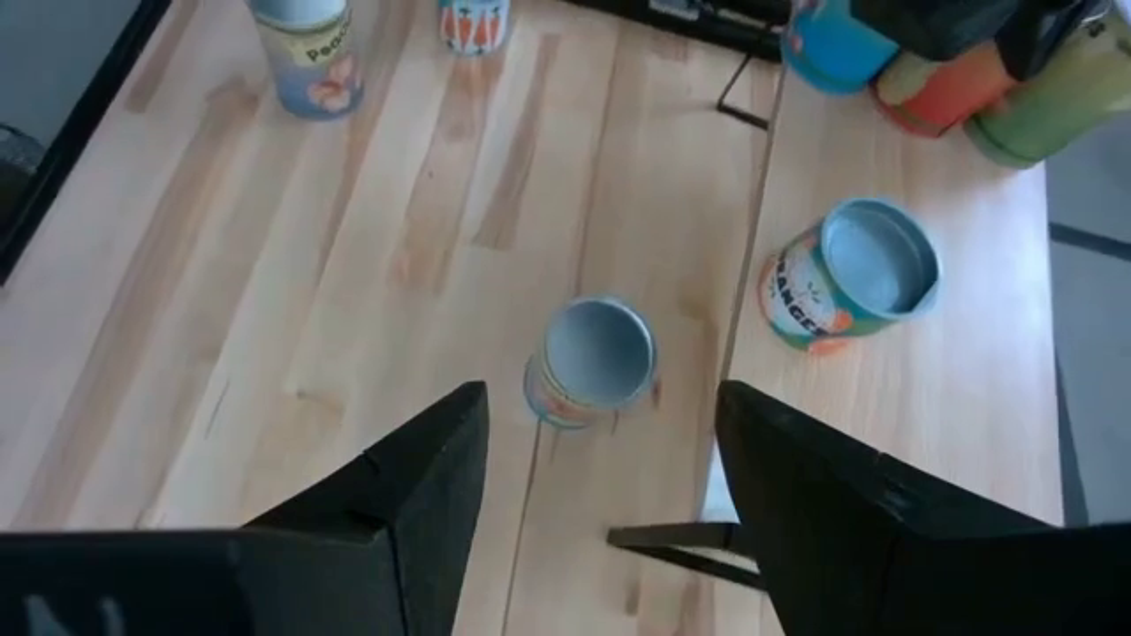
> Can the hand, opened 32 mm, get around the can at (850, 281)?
no
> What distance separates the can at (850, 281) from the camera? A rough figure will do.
about 259 mm
